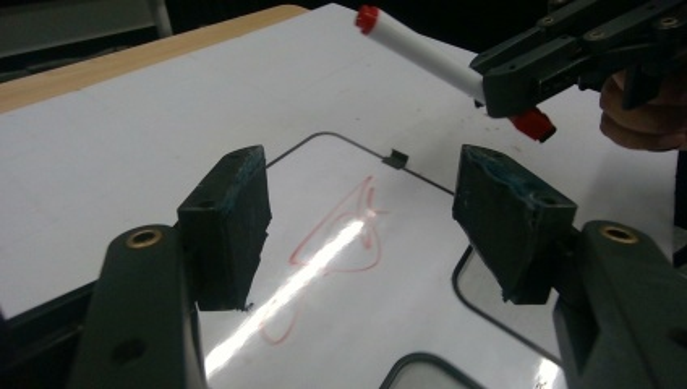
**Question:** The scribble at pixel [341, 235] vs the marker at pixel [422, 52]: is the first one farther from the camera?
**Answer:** Yes

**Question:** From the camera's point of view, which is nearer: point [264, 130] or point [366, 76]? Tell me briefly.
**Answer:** Looks like point [264, 130].

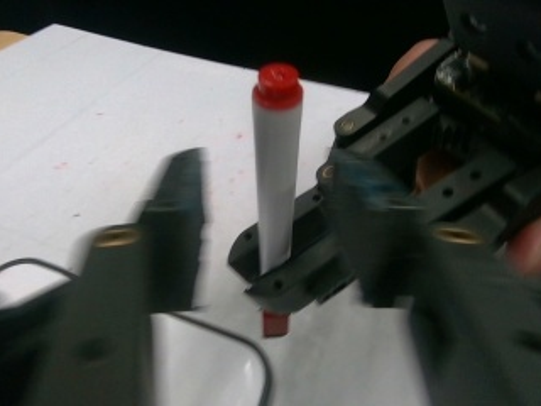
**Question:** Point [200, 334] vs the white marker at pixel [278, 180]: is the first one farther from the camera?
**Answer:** Yes

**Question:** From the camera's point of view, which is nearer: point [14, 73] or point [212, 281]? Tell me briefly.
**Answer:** Looks like point [212, 281].

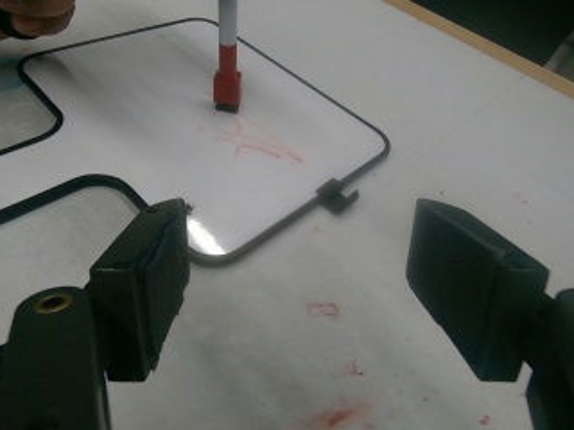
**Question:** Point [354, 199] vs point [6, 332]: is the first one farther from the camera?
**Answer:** Yes

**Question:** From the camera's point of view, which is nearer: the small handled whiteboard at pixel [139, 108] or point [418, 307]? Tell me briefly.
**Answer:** Looks like point [418, 307].

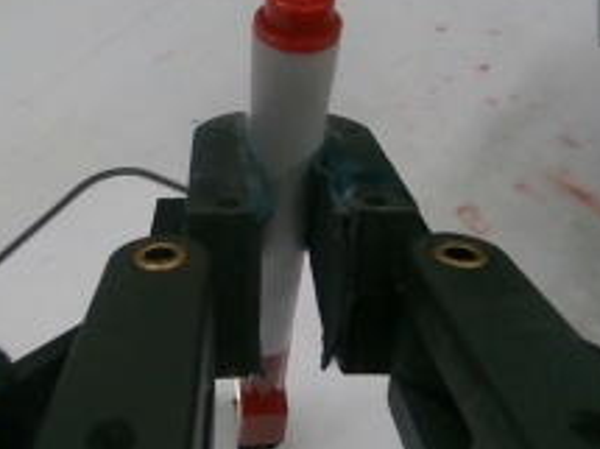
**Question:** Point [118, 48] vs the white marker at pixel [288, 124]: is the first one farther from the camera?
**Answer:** Yes

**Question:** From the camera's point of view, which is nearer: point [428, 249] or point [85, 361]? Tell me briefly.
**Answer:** Looks like point [85, 361].

